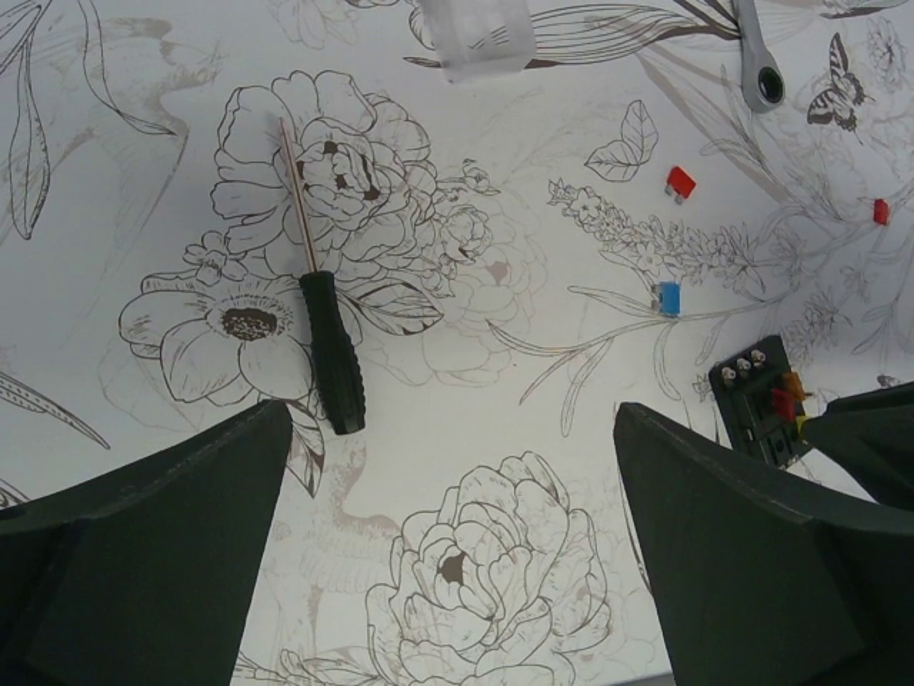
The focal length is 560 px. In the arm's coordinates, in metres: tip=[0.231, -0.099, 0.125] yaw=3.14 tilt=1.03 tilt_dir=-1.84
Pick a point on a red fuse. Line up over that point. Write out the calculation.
Red fuse: at (680, 185)
Where the gripper would land: (345, 407)
Error right in the image ≈ 0.214 m
Error up in the image ≈ 0.139 m
Image right, in the arm's axes = (cos(yaw), sin(yaw)) = (cos(3.14), sin(3.14)) = (-1.000, 0.002)
Image up, in the arm's axes = (-sin(yaw), cos(yaw)) = (-0.002, -1.000)
Move = error right × image right + error up × image up = 0.214 × (-1.000, 0.002) + 0.139 × (-0.002, -1.000) = (-0.214, -0.139) m
Goal = tip + move = (0.231, -0.099) + (-0.214, -0.139) = (0.017, -0.238) m
Length of the move = √((-0.214)² + (-0.139)²) = 0.255 m
Lined up before moving (within 0.02 m)? 0.255 ≥ 0.02, so no
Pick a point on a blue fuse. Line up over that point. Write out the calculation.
Blue fuse: at (667, 289)
Where the gripper would land: (345, 407)
Error right in the image ≈ 0.201 m
Error up in the image ≈ 0.070 m
Image right, in the arm's axes = (cos(yaw), sin(yaw)) = (cos(3.14), sin(3.14)) = (-1.000, 0.002)
Image up, in the arm's axes = (-sin(yaw), cos(yaw)) = (-0.002, -1.000)
Move = error right × image right + error up × image up = 0.201 × (-1.000, 0.002) + 0.070 × (-0.002, -1.000) = (-0.201, -0.070) m
Goal = tip + move = (0.231, -0.099) + (-0.201, -0.070) = (0.030, -0.169) m
Length of the move = √((-0.201)² + (-0.070)²) = 0.213 m
Lined up before moving (within 0.02 m)? 0.213 ≥ 0.02, so no
